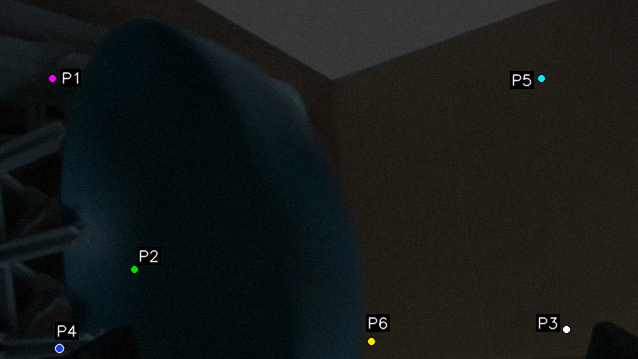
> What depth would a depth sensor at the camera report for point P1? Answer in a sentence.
Relative to the camera, point P1 sits at a depth of 28.4 centimeters.
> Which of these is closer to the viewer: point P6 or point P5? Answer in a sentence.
The nearer to the camera, of point P6 and point P5, is point P5.
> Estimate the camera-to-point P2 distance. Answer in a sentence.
The z-distance from the camera to point P2 is 24.0 centimeters.
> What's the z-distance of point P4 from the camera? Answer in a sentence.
From where the picture was taken, point P4 is about 26.3 centimeters away.
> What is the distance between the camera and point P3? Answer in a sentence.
The depth of point P3 is 47.9 centimeters.
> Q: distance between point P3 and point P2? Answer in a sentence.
Measured in 3D, the distance from point P3 to point P2 is 45.0 centimeters.
